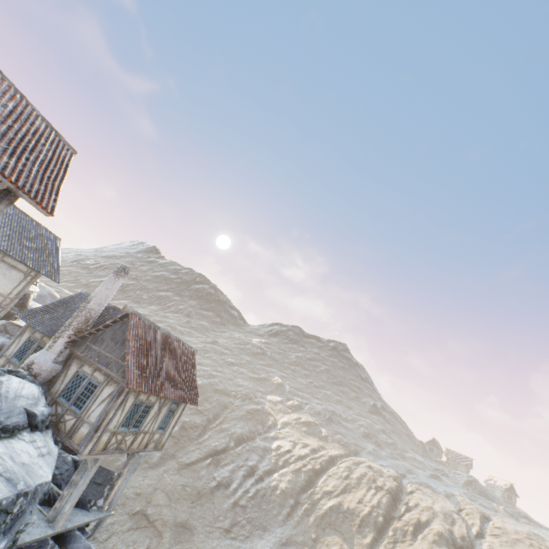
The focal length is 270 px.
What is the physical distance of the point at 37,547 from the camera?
11195 mm

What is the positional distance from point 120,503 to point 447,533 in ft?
117

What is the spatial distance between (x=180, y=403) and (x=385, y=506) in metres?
33.6

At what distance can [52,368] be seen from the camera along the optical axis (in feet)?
43.6

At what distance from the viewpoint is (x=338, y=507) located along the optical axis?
107ft

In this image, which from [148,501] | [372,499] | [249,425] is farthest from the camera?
[249,425]

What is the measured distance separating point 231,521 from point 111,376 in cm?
2505

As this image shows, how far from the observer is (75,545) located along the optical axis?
1248 cm

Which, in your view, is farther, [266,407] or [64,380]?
[266,407]

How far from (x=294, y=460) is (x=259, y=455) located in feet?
18.6

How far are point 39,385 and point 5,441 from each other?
3929 mm

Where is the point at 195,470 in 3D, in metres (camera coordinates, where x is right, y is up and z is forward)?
(-9.32, -23.03, 32.25)

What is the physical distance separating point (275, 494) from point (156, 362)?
27.9 metres

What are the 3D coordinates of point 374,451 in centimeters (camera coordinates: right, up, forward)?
(1965, -3483, 5397)

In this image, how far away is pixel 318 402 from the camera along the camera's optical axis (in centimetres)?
6944

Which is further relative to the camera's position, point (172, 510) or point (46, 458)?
point (172, 510)

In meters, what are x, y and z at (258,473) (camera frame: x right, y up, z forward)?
(-2.00, -25.18, 34.66)

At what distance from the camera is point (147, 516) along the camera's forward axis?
24625mm

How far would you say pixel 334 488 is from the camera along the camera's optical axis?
35938 millimetres

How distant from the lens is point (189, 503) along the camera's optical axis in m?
28.0

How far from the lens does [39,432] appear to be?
11102 millimetres

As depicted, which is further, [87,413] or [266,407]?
[266,407]

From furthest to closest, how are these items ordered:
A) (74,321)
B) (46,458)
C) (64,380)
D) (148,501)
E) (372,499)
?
(372,499) > (148,501) > (74,321) > (64,380) > (46,458)
